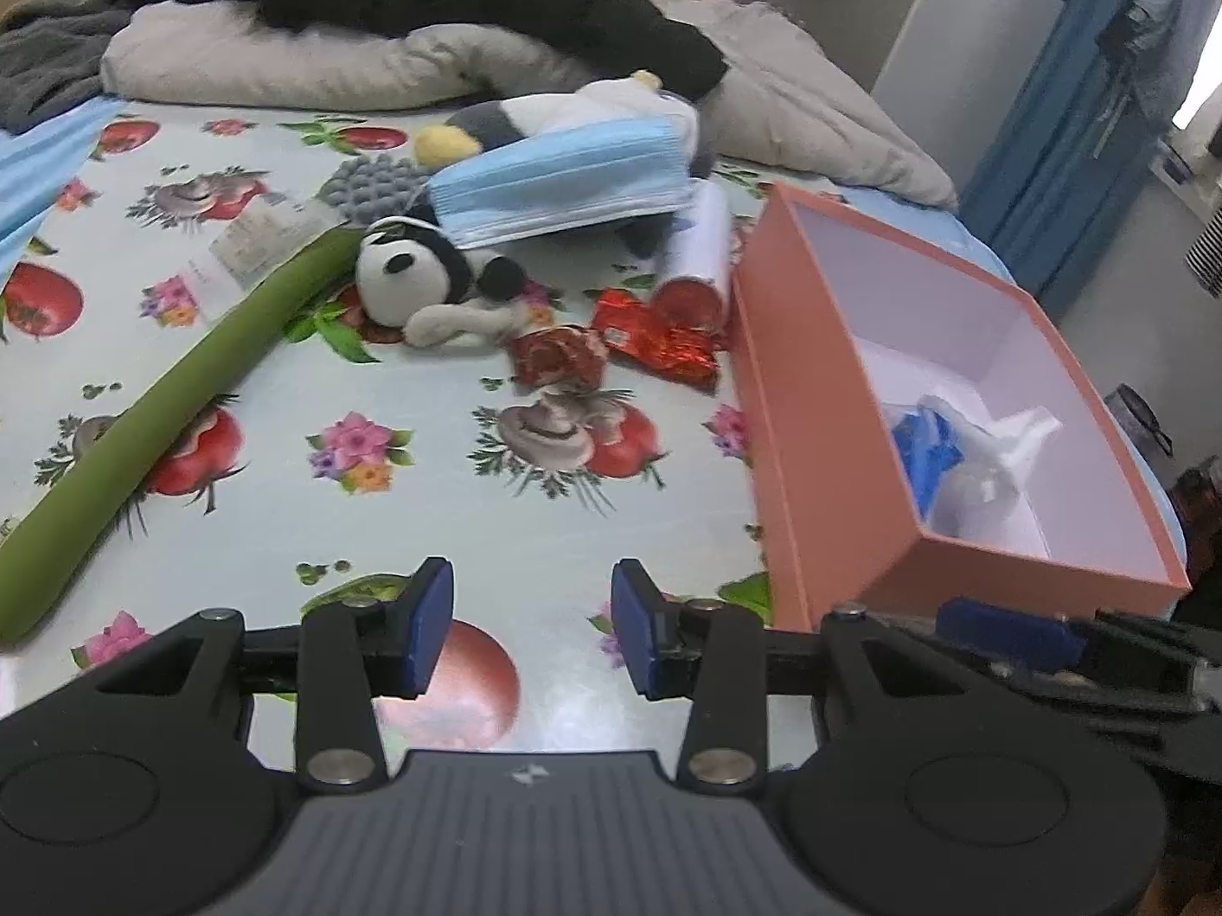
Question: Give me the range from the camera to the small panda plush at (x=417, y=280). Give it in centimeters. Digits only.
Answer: 38.6

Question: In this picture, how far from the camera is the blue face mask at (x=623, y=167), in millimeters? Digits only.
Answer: 421

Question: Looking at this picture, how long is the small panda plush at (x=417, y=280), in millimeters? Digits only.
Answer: 111

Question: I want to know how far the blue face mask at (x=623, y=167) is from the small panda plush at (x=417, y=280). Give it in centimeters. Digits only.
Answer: 16.5

